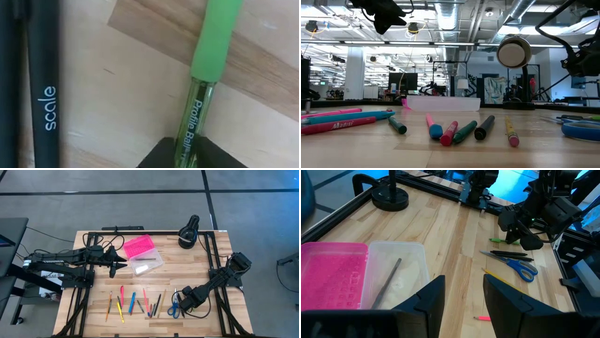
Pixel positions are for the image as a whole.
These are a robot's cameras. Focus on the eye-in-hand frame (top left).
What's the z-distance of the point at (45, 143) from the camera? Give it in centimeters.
9 centimeters

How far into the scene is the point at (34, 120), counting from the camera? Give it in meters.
0.09 meters

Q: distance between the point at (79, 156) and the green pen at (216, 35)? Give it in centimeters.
8 centimeters

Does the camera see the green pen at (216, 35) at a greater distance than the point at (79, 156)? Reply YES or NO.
NO

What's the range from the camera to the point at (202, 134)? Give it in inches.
4 inches

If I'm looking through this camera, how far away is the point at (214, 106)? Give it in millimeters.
101 millimeters

